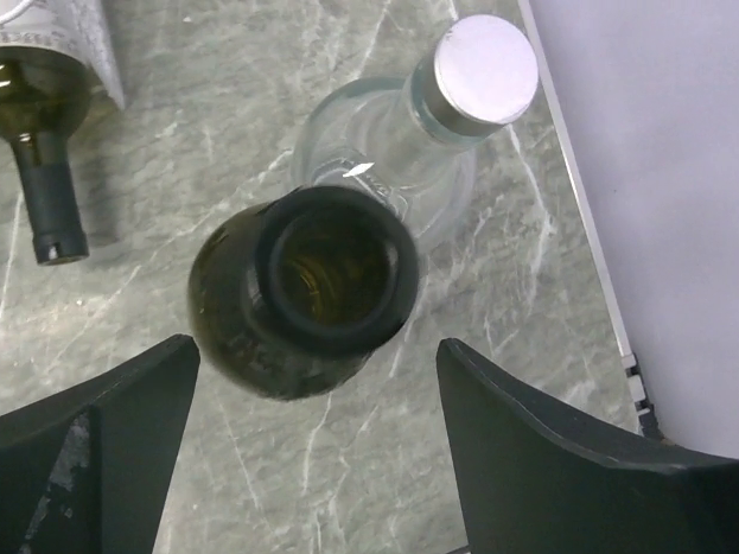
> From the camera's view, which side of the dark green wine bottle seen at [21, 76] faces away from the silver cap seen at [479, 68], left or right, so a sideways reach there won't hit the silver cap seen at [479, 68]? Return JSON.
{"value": "left"}
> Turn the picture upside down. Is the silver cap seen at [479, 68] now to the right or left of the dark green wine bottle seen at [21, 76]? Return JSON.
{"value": "left"}
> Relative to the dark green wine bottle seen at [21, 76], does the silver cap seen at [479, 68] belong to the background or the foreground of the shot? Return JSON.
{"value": "the foreground"}
